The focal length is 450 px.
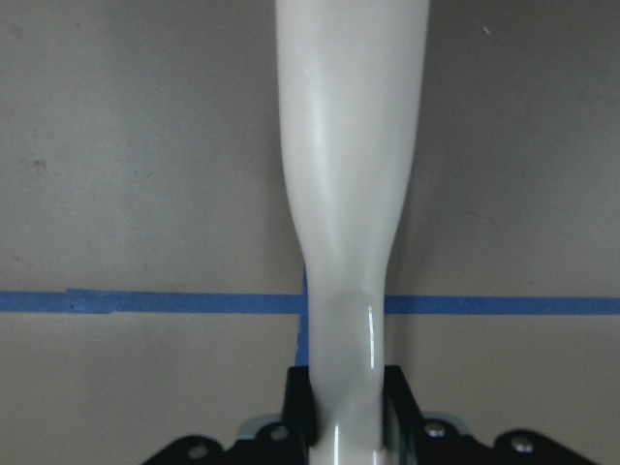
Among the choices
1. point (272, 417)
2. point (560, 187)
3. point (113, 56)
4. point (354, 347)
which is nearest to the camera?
point (354, 347)

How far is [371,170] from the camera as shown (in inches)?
4.69

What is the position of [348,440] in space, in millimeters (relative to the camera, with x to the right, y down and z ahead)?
(10, 63, 134)

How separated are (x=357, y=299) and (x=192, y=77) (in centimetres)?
9.8

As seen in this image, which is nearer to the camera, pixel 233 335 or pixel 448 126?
pixel 448 126

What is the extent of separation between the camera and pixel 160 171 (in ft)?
0.559

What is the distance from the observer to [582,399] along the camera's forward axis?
246 mm

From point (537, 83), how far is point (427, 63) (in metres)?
0.047

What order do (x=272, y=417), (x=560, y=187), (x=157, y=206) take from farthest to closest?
(x=272, y=417) > (x=560, y=187) > (x=157, y=206)

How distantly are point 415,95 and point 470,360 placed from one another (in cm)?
15.5

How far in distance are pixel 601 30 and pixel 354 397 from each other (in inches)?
6.58

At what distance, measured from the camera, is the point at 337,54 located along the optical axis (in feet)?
0.364

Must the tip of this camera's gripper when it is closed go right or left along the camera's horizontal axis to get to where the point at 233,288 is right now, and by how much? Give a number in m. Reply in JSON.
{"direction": "left", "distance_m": 0.046}

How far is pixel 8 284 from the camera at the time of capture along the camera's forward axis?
0.178 meters

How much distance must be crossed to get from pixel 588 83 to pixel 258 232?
0.147m

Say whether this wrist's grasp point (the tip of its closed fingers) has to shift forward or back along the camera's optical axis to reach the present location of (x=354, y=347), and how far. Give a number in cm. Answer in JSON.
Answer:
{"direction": "back", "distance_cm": 2.8}

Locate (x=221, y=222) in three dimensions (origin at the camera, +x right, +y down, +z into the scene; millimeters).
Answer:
(-38, -3, 181)

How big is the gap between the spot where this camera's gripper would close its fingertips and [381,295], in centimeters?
4.7

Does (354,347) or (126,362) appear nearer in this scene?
(354,347)

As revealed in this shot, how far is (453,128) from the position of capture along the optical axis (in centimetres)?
18.0

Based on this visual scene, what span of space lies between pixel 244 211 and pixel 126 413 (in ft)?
0.374

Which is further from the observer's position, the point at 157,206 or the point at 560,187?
the point at 560,187

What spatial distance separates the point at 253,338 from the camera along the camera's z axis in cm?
20.3

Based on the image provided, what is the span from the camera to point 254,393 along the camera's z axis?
214 millimetres

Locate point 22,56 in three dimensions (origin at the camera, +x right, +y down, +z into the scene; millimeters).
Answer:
(-99, -58, 150)

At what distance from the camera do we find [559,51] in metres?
0.174

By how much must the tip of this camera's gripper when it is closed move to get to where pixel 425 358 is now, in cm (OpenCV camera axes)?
(4.3, 0.4, 6.1)
